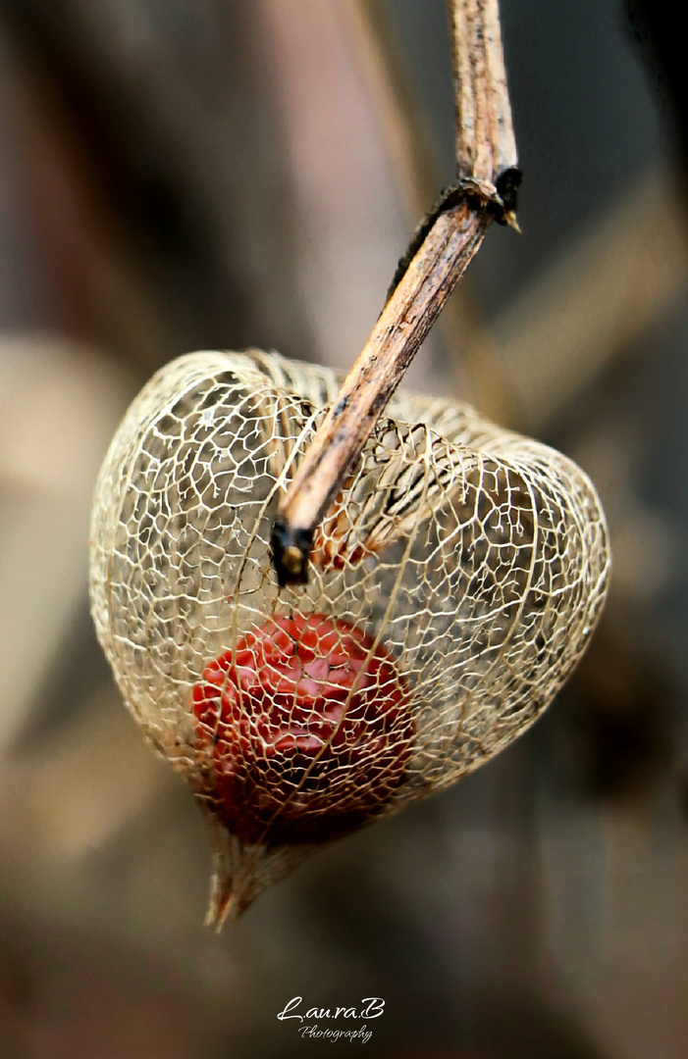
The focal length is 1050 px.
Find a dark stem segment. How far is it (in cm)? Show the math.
Pixel: (374, 378)
Edges: (279, 580), (476, 189)
Apparent size = √((476 - 279)² + (580 - 189)²) = 438 px
Actual size ≈ 3.0 cm
Depth = focal length × actual size / apparent size = 1050 × 3.0 / 438 = 7.2 cm
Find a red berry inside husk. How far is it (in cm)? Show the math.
Pixel: (303, 731)
Edges: (278, 843), (329, 619)
Apparent size = √((329 - 278)² + (843 - 619)²) = 230 px
Actual size ≈ 1.8 cm
Depth = focal length × actual size / apparent size = 1050 × 1.8 / 230 = 8.2 cm
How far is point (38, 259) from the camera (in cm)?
11.8
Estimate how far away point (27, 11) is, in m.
0.113
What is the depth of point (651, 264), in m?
0.115
